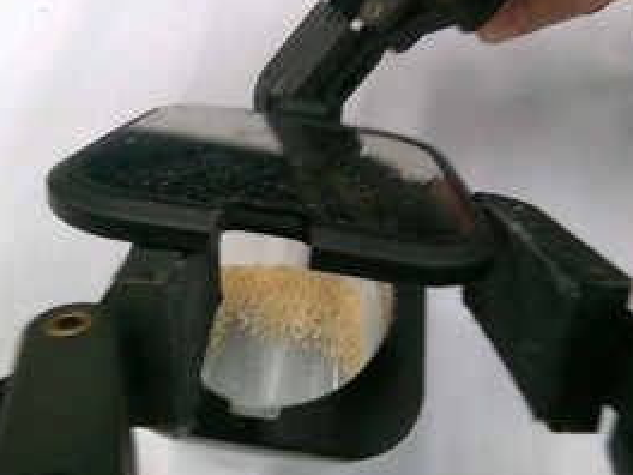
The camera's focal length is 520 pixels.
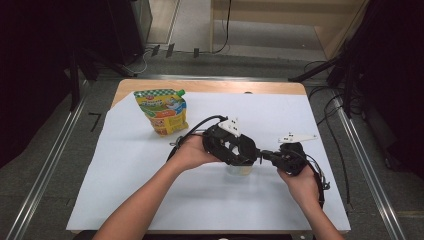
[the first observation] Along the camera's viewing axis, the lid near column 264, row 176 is 8.9 centimetres out.
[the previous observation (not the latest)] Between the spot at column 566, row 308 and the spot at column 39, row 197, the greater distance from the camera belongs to the spot at column 39, row 197.
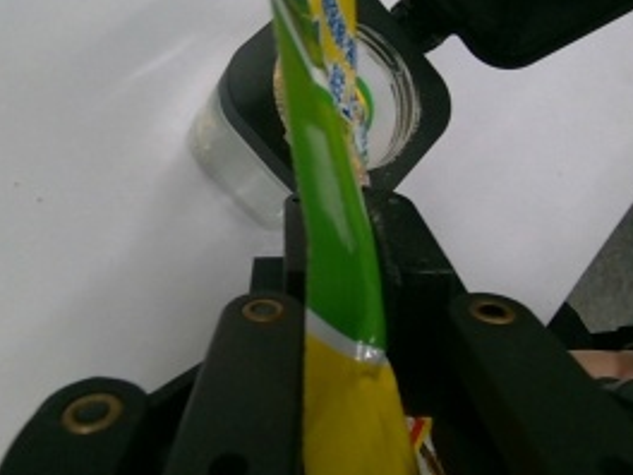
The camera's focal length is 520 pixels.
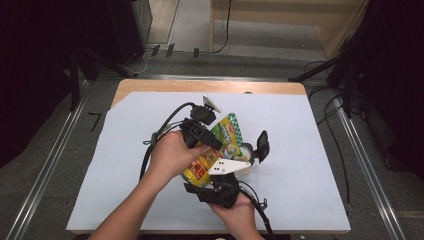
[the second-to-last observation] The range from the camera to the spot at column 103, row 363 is 22.4 centimetres.
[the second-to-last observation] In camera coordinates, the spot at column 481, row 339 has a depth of 7.1 centimetres.
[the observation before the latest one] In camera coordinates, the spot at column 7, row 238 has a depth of 21.2 centimetres.
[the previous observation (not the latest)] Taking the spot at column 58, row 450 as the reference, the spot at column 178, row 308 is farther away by 18.4 centimetres.
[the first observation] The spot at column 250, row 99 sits 25.3 centimetres from the camera.
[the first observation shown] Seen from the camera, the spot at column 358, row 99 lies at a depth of 26.1 centimetres.
